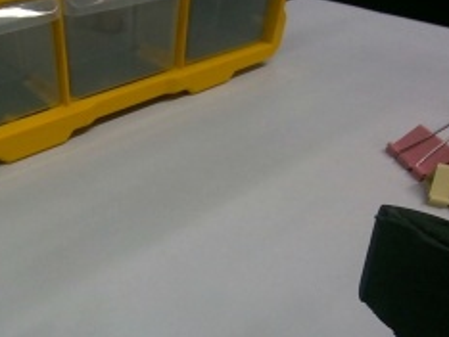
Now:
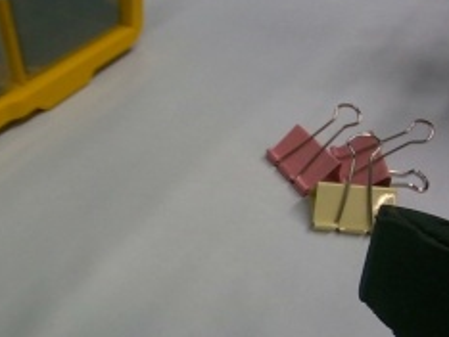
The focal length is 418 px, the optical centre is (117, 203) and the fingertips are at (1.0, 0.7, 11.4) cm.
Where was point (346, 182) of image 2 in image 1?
out of view
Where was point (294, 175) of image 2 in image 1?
[413, 163]
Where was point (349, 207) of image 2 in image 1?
out of view
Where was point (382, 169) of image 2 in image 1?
out of view
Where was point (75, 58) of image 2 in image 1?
[224, 57]
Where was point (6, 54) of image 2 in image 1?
[175, 39]
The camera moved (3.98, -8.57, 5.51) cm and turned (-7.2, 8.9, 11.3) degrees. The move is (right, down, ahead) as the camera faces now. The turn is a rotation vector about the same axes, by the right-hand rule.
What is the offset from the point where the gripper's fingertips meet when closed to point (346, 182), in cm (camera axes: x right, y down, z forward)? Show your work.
In image 1: out of view, so can't triangulate
Depth ≈ 25.4 cm
Right of the camera = (x − centre x) × depth ÷ focal length = (346 − 117) × 25.4 ÷ 418 = 13.9 cm
Down from the camera = (y − centre y) × depth ÷ focal length = (182 − 203) × 25.4 ÷ 418 = -1.3 cm
Offset = (right, down, depth) − fingertips = (13.9, -1.3, 25.4) − (1.0, 0.7, 11.4) = (12.9, -2.0, 14.0) cm
If I closed now, would that point be between the fingertips? no
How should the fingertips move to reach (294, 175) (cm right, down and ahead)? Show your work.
In image 1: (413, 163)
Lens distortion: small
Corrected for the turn = (413, 163) rotated by (7.2, -8.9, -11.3) degrees = (314, 67)
Parallax in y = 67 − 175 = -108 px
Pixels from centre = 67 − 203 = -136 px
Depth = (focal length × move down − pixels from centre × move ahead) ÷ parallax = (418 × (-8.57) − (-136) × 5.51) ÷ (-108) = (-3582.26 − (-749.36)) ÷ (-108) = -2832.9 ÷ (-108) = 26.2 cm
Right of the camera = (x − centre x) × depth ÷ focal length = (294 − 117) × 26.2 ÷ 418 = 11.1 cm
Down from the camera = (y − centre y) × depth ÷ focal length = (175 − 203) × 26.2 ÷ 418 = -1.8 cm
Offset = (right, down, depth) − fingertips = (11.1, -1.8, 26.2) − (1.0, 0.7, 11.4) = (10.1, -2.5, 14.8) cm
If I closed now, would that point be between the fingertips? no
